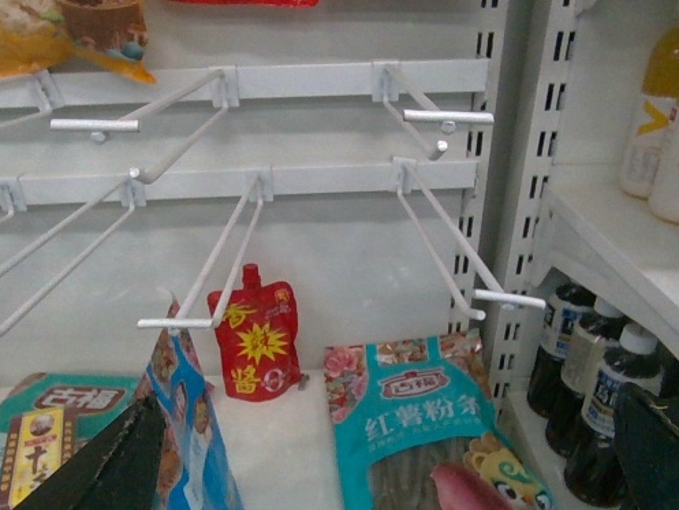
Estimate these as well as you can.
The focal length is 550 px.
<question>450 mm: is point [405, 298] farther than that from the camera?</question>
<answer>Yes.</answer>
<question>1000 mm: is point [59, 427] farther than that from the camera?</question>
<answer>No.</answer>
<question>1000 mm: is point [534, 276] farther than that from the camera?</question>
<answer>No.</answer>
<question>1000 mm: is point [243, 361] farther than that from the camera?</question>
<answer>No.</answer>
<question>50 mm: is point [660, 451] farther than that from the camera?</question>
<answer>Yes.</answer>
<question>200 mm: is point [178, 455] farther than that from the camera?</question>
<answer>Yes.</answer>
